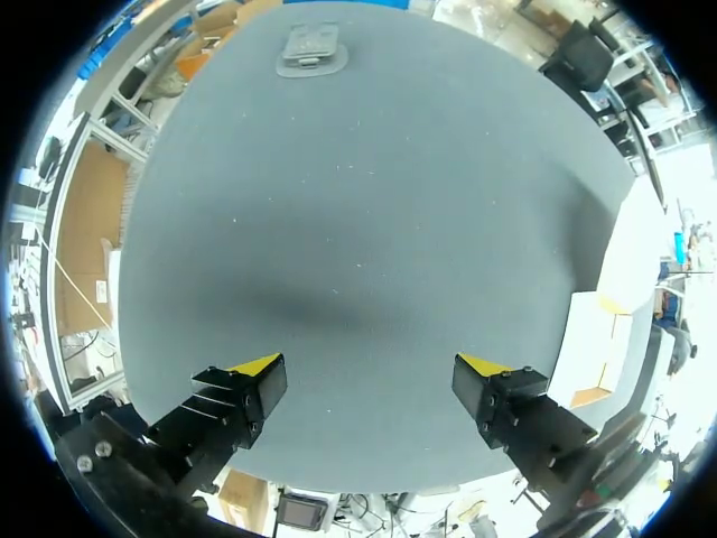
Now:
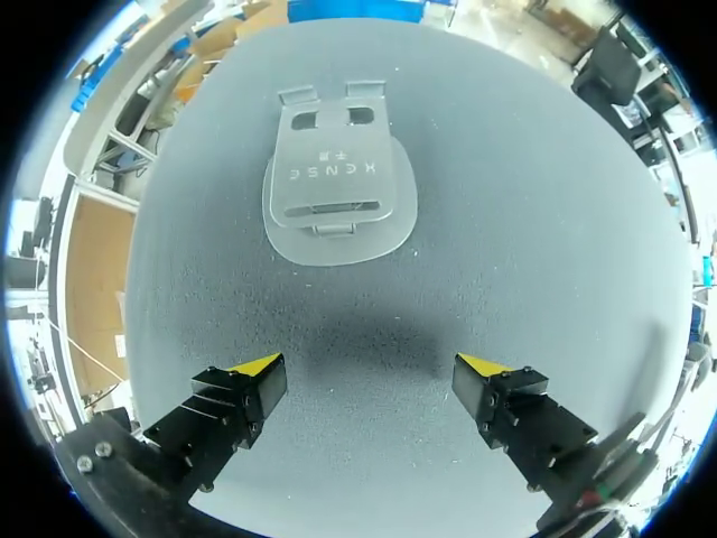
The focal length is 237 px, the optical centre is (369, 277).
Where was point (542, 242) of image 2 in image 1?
[423, 78]
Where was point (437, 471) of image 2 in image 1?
[361, 186]
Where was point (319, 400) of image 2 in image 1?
[284, 127]
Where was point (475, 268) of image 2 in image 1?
[376, 80]
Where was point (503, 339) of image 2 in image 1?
[396, 107]
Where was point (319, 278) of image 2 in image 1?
[298, 81]
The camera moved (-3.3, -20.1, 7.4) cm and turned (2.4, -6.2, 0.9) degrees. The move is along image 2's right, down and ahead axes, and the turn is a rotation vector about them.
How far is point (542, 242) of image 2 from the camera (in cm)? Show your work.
Match in image 1: (423, 78)
Lens distortion: too large to triangulate
Estimated depth ≈ 12.4 cm
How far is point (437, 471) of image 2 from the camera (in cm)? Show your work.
Match in image 1: (361, 186)
Lens distortion: too large to triangulate
Estimated depth ≈ 11.6 cm
